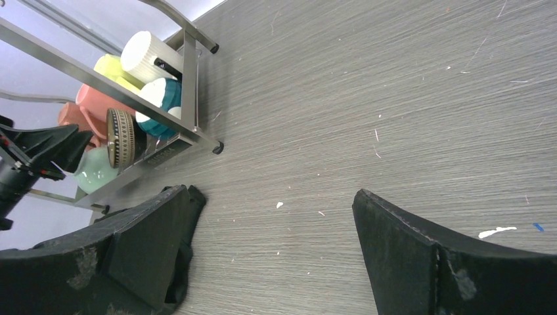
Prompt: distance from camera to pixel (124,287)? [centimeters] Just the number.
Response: 8.8

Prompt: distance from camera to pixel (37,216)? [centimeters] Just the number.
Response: 69.2

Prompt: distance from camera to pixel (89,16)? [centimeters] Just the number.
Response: 80.9

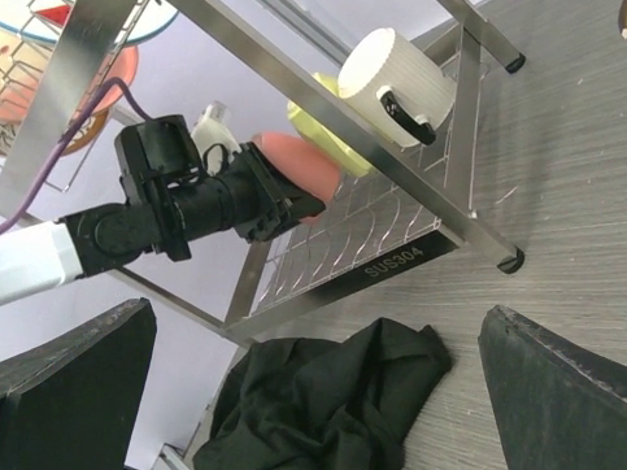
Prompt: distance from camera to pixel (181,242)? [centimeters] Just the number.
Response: 53.8

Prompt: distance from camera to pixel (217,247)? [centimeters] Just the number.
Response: 88.6

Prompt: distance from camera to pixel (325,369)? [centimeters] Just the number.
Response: 49.6

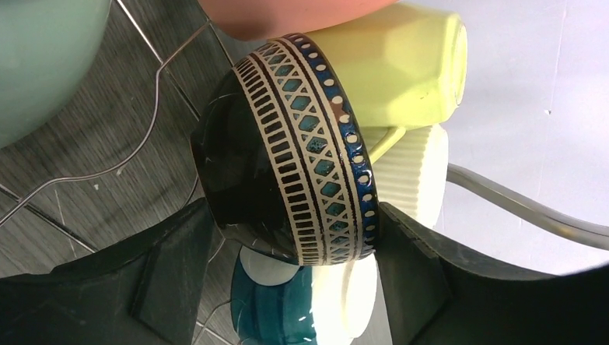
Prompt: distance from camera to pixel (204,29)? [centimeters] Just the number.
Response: 23.4

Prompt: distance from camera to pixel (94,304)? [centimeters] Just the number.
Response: 6.5

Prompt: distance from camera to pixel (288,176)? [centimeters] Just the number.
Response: 11.8

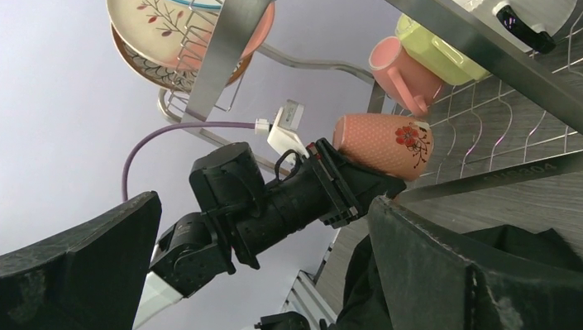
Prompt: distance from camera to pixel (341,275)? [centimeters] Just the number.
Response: 66.6

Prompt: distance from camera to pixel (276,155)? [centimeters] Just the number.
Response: 70.3

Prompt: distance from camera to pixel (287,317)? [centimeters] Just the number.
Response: 49.0

